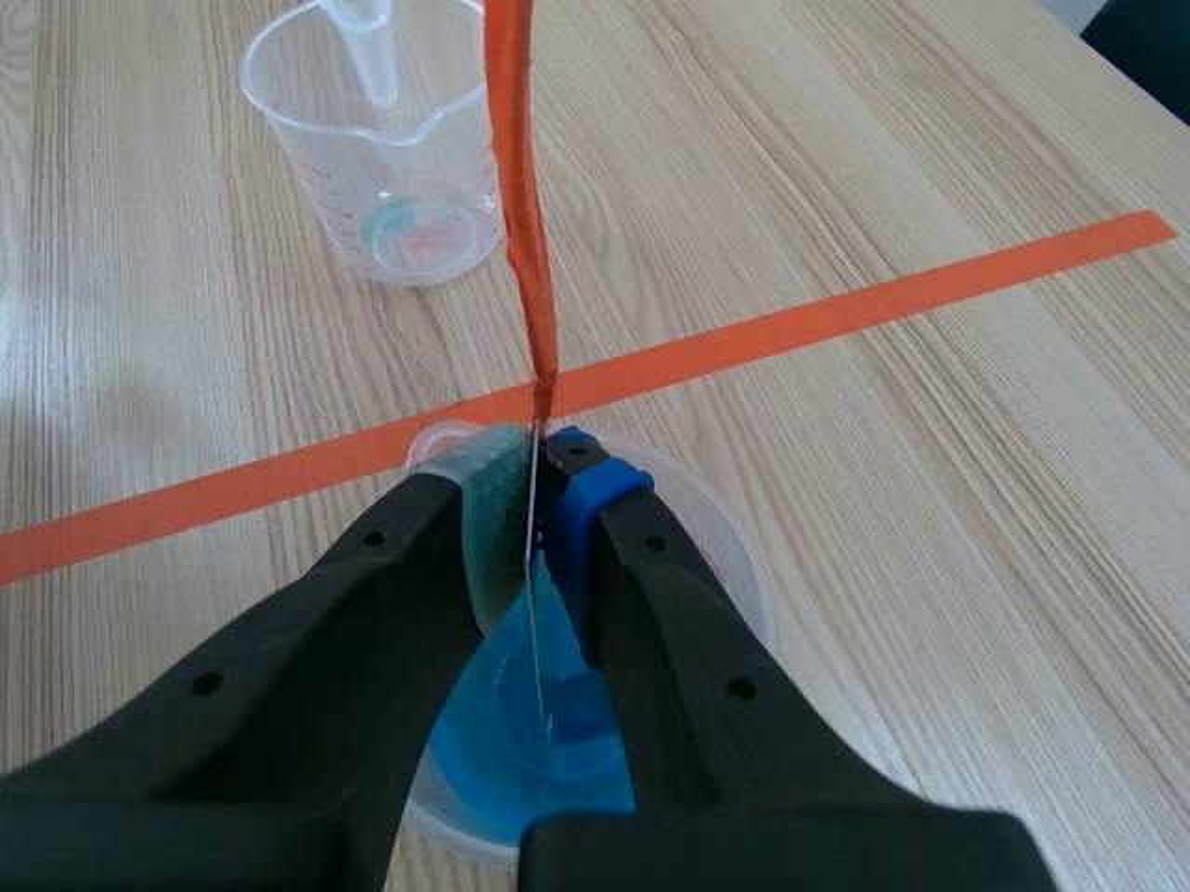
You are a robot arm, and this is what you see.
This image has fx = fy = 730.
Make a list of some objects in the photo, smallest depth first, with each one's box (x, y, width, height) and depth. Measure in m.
- clear plastic measuring cup: [405, 422, 372, 448], 0.199 m
- clear plastic cup: [405, 422, 372, 448], 0.202 m
- clear plastic measuring cup: [240, 0, 262, 284], 0.256 m
- orange tape strip: [0, 212, 1175, 372], 0.262 m

